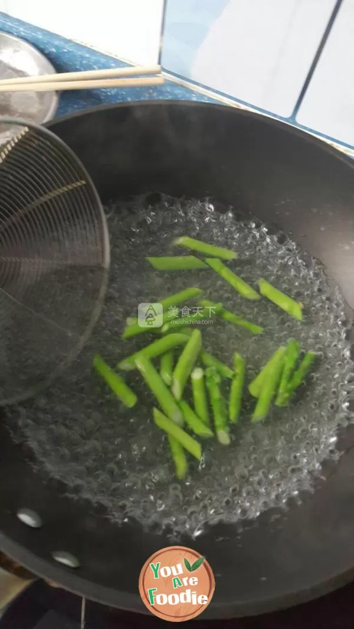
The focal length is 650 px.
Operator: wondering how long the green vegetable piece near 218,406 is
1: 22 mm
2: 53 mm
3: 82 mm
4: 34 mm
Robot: 2
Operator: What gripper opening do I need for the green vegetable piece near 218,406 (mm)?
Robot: 9 mm
